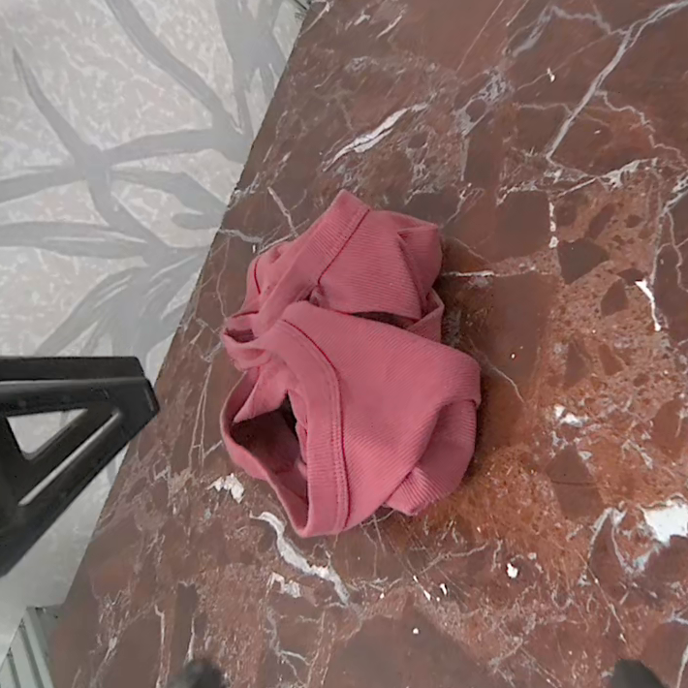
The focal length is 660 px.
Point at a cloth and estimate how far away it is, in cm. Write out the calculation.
Position in the image: (354, 373)
Edge pixels: (301, 235), (383, 510)
Span in pixels = √((383 - 301)² + (510 - 235)²) = 287 px
True span ≈ 15.8 cm
Depth = focal length × true span / span in pixels = 660 × 15.8 / 287 = 36.3 cm
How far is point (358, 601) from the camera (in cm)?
36.8
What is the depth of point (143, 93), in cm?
71.0
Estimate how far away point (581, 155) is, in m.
0.363
